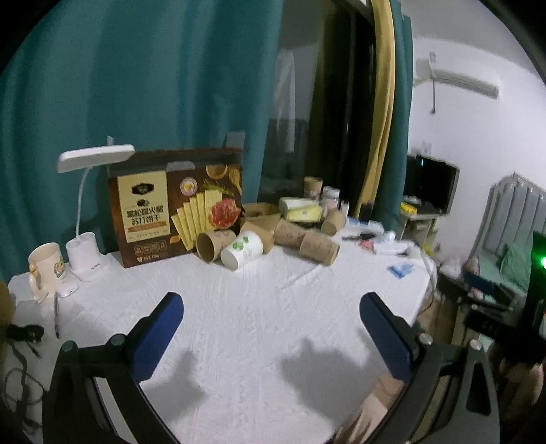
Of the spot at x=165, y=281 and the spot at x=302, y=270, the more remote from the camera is the spot at x=302, y=270.
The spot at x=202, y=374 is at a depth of 9.1 inches.
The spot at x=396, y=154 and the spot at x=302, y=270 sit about 37.9 inches from each other.
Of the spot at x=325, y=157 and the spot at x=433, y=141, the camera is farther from the spot at x=433, y=141.
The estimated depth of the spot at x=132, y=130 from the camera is 15.4 inches.
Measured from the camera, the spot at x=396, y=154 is 38.7 inches away.
